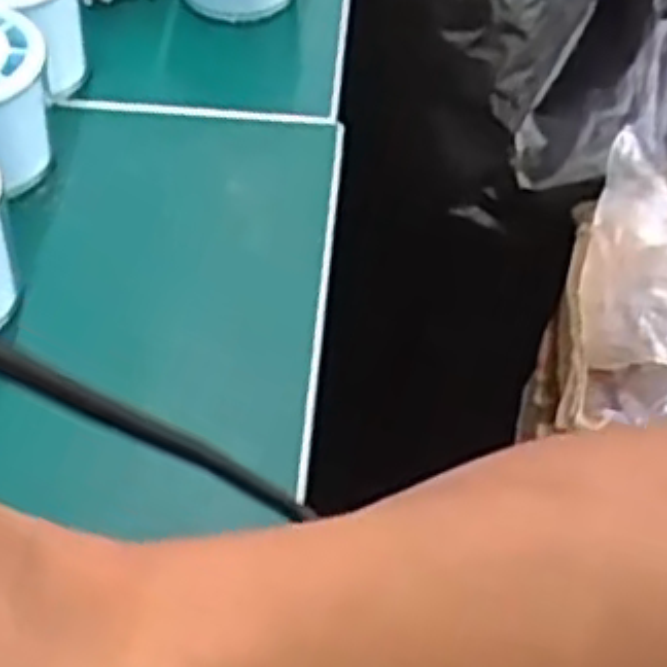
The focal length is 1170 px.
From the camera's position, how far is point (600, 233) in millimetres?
761

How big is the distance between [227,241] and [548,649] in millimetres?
282

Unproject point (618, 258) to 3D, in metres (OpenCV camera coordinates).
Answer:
(0.181, -0.048, 0.744)

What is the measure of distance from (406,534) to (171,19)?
0.400 meters

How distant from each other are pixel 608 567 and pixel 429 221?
600 mm

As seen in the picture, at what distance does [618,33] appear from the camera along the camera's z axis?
1105 mm

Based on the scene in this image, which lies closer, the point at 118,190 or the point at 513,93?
the point at 118,190

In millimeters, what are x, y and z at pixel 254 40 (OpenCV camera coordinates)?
(-38, -140, 550)

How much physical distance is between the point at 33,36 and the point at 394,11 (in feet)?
1.108

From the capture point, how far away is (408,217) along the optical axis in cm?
81.4

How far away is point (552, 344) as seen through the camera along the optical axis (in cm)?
77.2

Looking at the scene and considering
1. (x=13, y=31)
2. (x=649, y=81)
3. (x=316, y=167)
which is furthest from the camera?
(x=649, y=81)

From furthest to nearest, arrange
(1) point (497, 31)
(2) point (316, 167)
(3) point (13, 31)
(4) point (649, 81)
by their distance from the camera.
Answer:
(4) point (649, 81)
(1) point (497, 31)
(2) point (316, 167)
(3) point (13, 31)

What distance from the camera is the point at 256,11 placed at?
1.754ft

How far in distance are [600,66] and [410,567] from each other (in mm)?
1004

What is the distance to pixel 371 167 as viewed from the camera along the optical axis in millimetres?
774

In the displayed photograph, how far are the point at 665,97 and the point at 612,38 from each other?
0.299m

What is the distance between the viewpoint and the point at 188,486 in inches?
17.67

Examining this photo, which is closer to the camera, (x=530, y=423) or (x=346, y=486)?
(x=530, y=423)

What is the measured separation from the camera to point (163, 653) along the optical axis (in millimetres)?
141

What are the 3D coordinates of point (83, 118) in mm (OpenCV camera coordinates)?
(-106, -91, 493)

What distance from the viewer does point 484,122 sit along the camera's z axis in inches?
29.09
